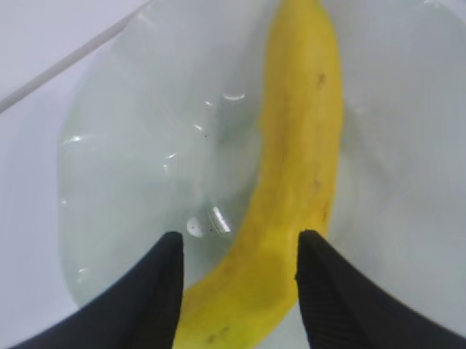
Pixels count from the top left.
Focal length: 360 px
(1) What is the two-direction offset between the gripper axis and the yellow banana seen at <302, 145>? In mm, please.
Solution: The gripper should go 28 mm right and 23 mm up.
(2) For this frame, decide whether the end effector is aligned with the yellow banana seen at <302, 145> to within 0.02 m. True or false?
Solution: False.
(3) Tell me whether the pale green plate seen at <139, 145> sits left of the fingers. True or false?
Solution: True.
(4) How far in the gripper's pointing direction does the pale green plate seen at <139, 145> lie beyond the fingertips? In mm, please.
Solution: 84 mm ahead.
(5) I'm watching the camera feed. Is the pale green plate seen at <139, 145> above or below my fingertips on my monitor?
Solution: The pale green plate seen at <139, 145> appears above the fingertips in the photo.
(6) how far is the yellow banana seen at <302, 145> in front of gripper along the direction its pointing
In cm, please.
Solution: Around 4.8 cm forward.
